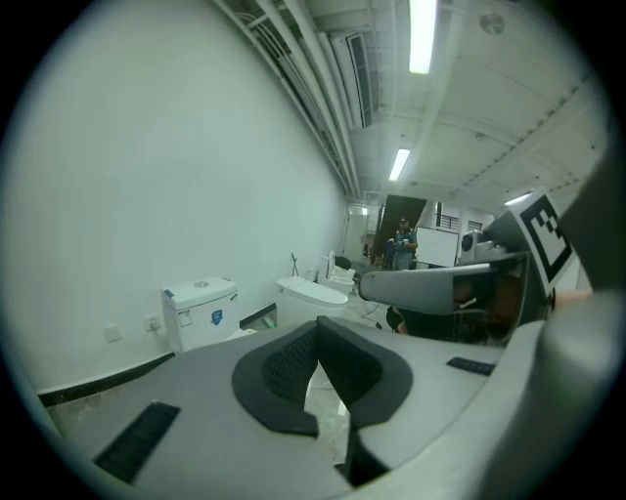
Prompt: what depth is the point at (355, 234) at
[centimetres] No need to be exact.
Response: That's 484cm.

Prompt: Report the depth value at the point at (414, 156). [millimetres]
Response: It's about 2158mm away.

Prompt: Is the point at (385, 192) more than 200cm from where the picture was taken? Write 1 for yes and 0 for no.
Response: 1

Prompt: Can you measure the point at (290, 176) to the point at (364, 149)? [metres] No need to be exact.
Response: About 1.94m apart.

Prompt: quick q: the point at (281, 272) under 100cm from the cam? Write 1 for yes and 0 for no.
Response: 0

